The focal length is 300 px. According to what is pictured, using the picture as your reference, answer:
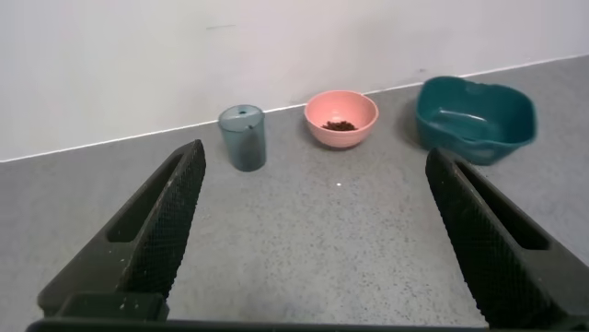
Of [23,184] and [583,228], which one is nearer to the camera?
[583,228]

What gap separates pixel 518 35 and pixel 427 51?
258mm

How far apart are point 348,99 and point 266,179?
0.827ft

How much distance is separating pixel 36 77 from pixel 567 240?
97.2 cm

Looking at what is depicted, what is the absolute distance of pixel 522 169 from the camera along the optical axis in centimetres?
55.0

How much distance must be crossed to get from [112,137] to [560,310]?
79.7 centimetres

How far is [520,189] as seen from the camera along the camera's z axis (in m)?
0.520

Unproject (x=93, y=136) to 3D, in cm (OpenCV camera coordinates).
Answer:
(-45.4, -6.5, 68.5)

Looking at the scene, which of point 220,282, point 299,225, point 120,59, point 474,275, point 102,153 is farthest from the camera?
point 102,153

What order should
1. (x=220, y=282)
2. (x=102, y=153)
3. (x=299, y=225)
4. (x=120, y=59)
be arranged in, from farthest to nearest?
(x=102, y=153) → (x=120, y=59) → (x=299, y=225) → (x=220, y=282)

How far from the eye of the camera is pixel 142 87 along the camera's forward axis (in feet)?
2.092

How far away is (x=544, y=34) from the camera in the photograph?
0.778m

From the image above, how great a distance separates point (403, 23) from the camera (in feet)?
2.218

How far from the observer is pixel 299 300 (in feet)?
1.365

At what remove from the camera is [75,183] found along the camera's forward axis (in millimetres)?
608

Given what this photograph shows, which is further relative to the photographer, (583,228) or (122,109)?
(122,109)

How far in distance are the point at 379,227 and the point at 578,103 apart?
595 mm

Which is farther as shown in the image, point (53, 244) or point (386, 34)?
point (386, 34)

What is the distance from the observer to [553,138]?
23.69 inches

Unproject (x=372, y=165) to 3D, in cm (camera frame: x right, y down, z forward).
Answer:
(16.5, 0.1, 58.6)

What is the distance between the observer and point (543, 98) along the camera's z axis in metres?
0.693

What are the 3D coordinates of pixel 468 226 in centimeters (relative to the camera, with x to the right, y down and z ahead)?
(5.6, 1.9, 9.2)

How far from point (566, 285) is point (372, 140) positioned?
0.589 meters
